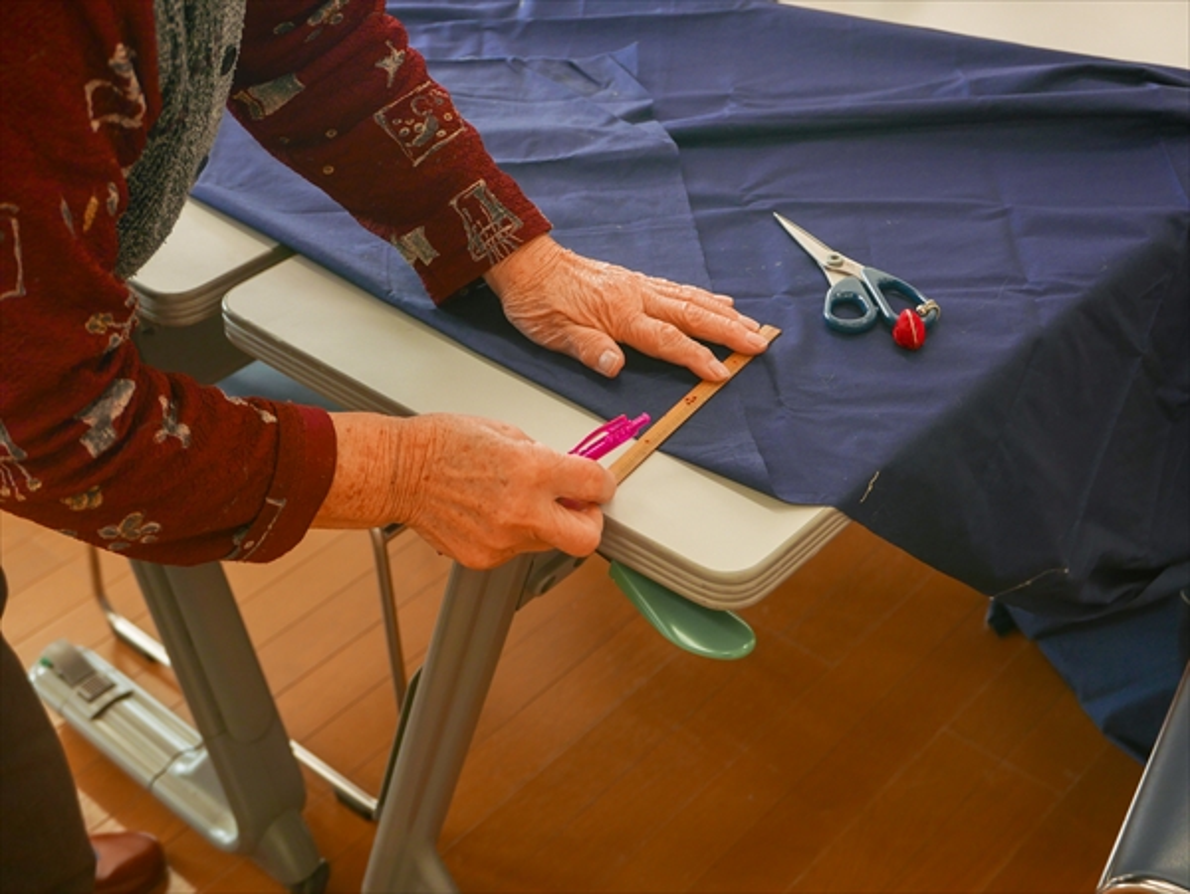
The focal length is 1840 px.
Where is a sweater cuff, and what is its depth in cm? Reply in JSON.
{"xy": [292, 484], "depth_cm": 160.3}
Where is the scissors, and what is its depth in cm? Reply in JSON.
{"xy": [865, 294], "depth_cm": 188.4}
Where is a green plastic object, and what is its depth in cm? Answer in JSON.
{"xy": [687, 619], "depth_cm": 163.4}
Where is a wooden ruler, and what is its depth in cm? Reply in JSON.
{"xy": [681, 413], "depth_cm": 175.5}
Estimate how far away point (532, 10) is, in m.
2.466
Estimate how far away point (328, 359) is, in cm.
182.6
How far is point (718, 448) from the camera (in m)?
1.708
